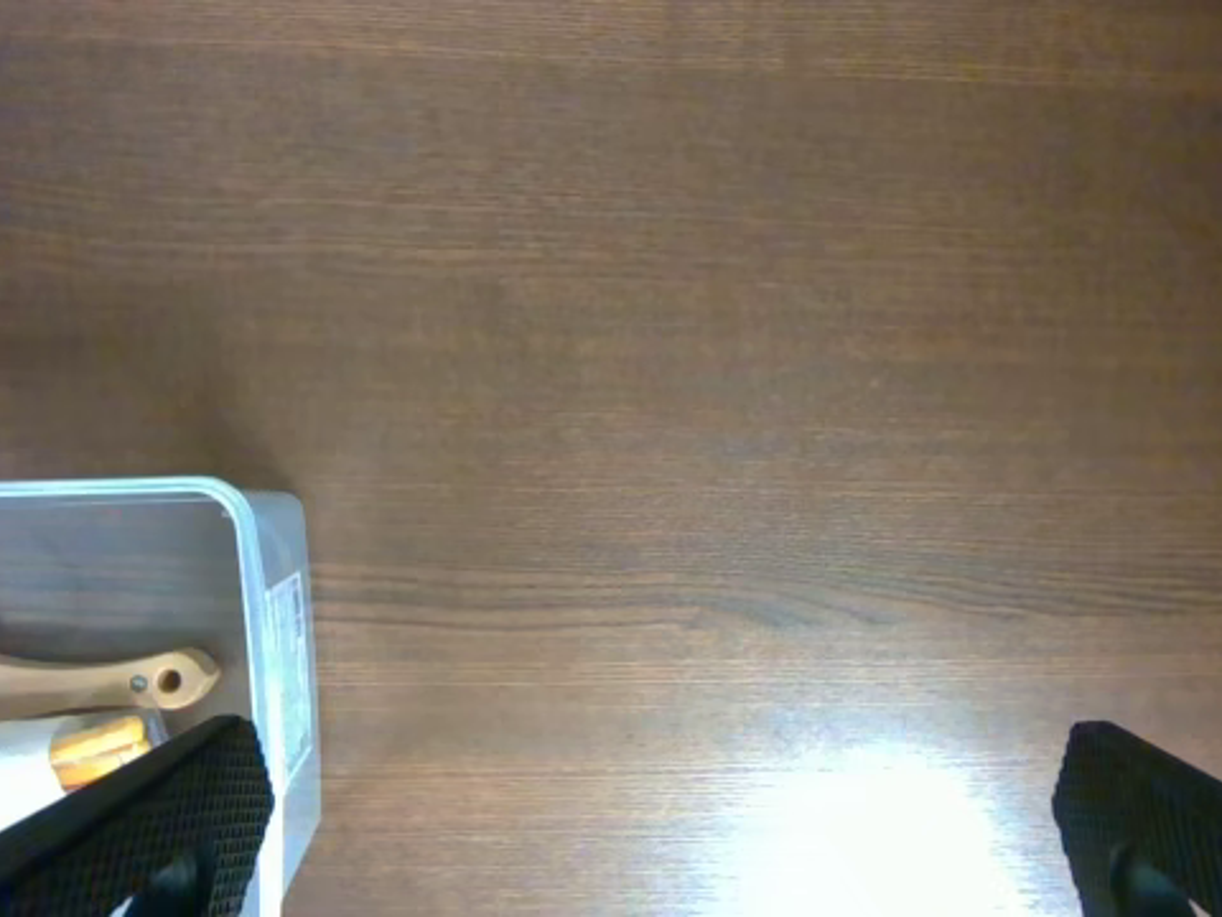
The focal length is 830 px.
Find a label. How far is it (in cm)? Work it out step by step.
Position in the image: (291, 648)
Edges: (285, 582), (295, 775)
Size in the image = √((295 − 285)² + (775 − 582)²) = 193 px
Actual size ≈ 8.1 cm
Distance from the camera = focal length × actual size / size in the image = 830 × 8.1 / 193 = 34.8 cm
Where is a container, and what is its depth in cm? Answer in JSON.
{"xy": [77, 571], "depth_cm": 37.9}
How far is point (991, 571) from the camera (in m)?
0.428
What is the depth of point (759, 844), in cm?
41.7
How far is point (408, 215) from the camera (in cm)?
39.3
